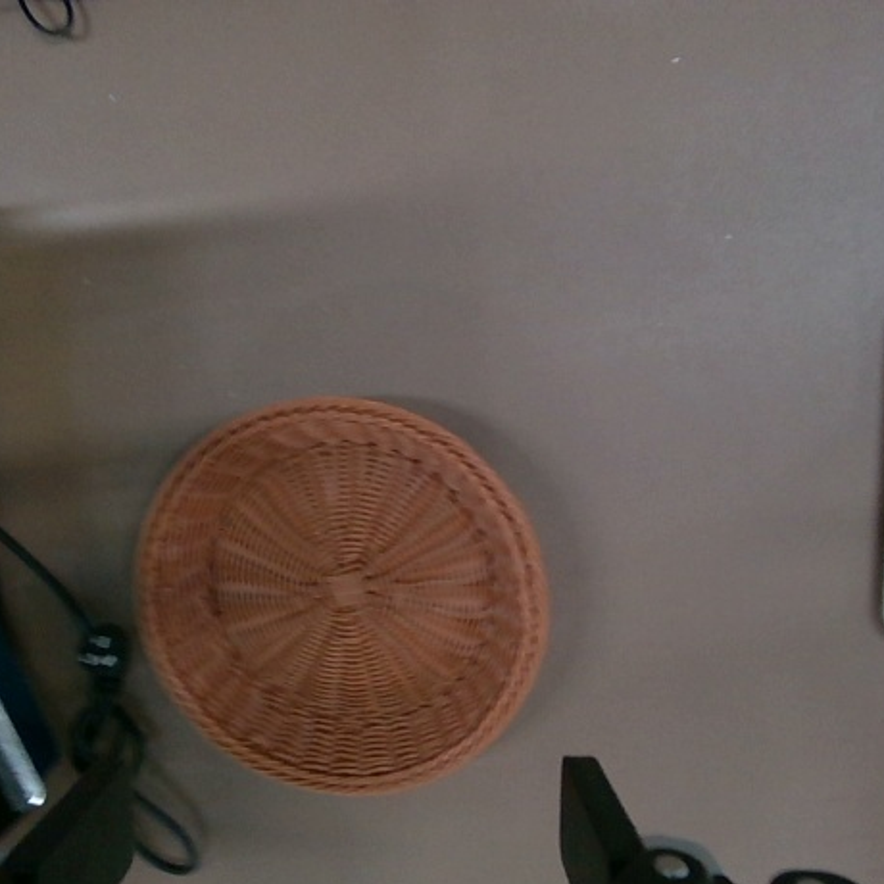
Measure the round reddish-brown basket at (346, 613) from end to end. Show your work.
Actual size ≈ 29.4 cm
Endpoints: (141, 595), (546, 595)
Size in pixels = 546 - 141 = 405 px
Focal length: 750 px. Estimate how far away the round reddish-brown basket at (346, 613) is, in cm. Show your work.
Distance from the camera = focal length × actual size / size in pixels = 750 × 29.4 / 405 = 54.4 cm
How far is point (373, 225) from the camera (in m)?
0.531
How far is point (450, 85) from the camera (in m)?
0.510
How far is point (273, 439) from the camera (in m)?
0.529
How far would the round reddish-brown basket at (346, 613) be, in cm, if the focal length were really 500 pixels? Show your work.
Distance from the camera = focal length × actual size / size in pixels = 500 × 29.4 / 405 = 36.3 cm
